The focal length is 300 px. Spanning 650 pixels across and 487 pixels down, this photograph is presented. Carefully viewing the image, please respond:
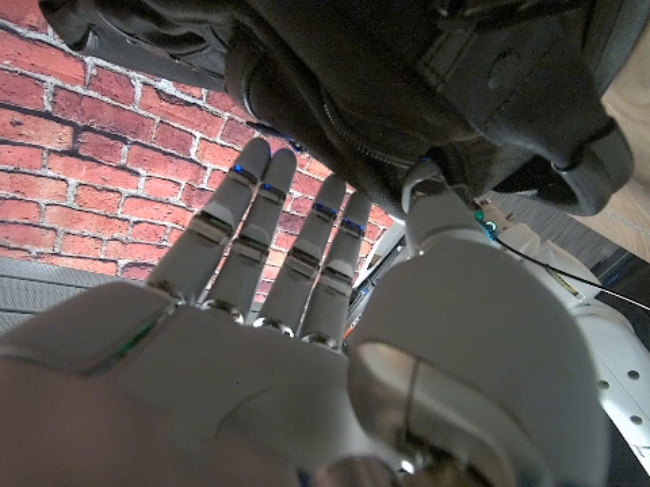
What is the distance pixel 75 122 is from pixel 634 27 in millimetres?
854

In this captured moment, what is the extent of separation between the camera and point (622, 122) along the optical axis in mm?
239

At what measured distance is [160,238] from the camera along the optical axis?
2.881ft

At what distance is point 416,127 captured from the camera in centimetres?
11.5

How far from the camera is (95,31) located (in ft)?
0.80

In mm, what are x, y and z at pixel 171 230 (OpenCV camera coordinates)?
(-463, -35, 879)

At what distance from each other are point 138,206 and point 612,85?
2.992ft

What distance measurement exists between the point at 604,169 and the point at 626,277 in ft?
6.34

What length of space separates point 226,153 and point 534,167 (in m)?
0.76

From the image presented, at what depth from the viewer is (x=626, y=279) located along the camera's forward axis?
5.025 ft

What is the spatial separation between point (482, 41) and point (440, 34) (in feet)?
0.05

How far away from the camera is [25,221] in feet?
2.29

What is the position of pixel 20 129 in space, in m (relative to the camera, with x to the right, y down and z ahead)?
(-0.626, -0.217, 0.594)

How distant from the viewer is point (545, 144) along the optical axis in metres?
0.13

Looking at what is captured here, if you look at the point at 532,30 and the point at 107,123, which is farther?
the point at 107,123

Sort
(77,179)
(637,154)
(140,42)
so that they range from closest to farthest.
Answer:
1. (140,42)
2. (637,154)
3. (77,179)

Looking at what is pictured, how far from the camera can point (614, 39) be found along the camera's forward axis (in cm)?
14.1

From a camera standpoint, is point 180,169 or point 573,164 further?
point 180,169

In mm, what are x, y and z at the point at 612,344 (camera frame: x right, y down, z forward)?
(288, 94, 316)

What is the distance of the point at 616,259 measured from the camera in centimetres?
156.8

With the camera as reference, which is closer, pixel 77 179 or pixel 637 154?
pixel 637 154

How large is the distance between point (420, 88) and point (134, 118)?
77.7 cm

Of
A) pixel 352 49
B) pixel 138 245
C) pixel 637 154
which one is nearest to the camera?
pixel 352 49
